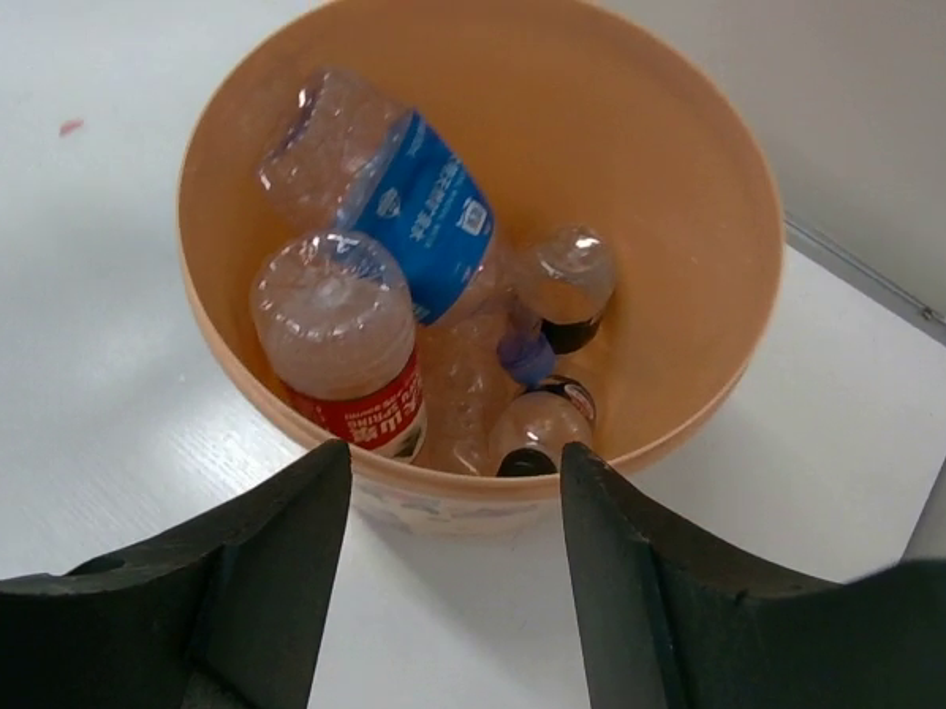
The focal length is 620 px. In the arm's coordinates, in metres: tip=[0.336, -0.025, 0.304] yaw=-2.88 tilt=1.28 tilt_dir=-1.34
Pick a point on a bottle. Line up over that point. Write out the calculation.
Bottle: at (331, 299)
Going straight down, the gripper lands at: (440, 505)
Error right in the picture: about -0.043 m
Error up in the picture: about 0.078 m
Picture right, in the arm's axes = (cos(yaw), sin(yaw)) = (cos(-2.88), sin(-2.88)) = (-0.966, -0.259)
Picture up, in the arm's axes = (-sin(yaw), cos(yaw)) = (0.259, -0.966)
Move = error right * picture right + error up * picture up = -0.043 * (-0.966, -0.259) + 0.078 * (0.259, -0.966) = (0.062, -0.064) m
New position = tip + move = (0.336, -0.025) + (0.062, -0.064) = (0.398, -0.089) m
Length of the move = sqrt(0.062^2 + (-0.064)^2) = 0.089 m
Lined up before moving (within 0.02 m)? 0.089 >= 0.02, so no
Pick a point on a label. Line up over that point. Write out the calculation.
Label: at (426, 209)
Going straight down, the gripper lands at: (440, 505)
Error right in the picture: about -0.008 m
Error up in the picture: about 0.146 m
Picture right, in the arm's axes = (cos(yaw), sin(yaw)) = (cos(-2.88), sin(-2.88)) = (-0.966, -0.259)
Picture up, in the arm's axes = (-sin(yaw), cos(yaw)) = (0.259, -0.966)
Move = error right * picture right + error up * picture up = -0.008 * (-0.966, -0.259) + 0.146 * (0.259, -0.966) = (0.046, -0.139) m
New position = tip + move = (0.336, -0.025) + (0.046, -0.139) = (0.382, -0.164) m
Length of the move = sqrt(0.046^2 + (-0.139)^2) = 0.146 m
Lined up before moving (within 0.02 m)? 0.146 >= 0.02, so no
